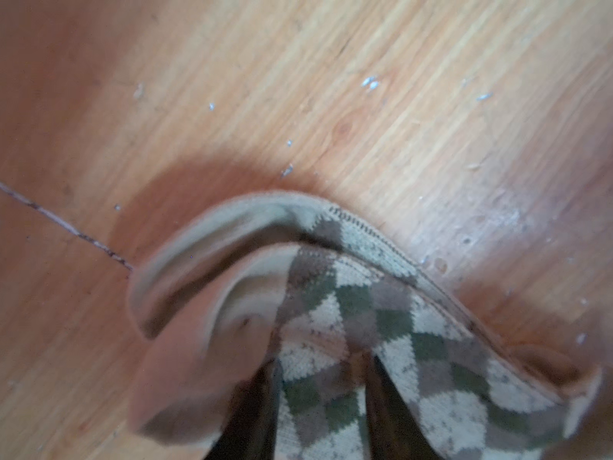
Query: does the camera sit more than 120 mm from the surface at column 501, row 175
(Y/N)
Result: N.
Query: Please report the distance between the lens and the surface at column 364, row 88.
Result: 79 mm, roughly.
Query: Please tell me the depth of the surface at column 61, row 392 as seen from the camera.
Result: About 102 mm from the camera.
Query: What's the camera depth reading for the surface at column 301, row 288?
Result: Somewhere near 87 mm.
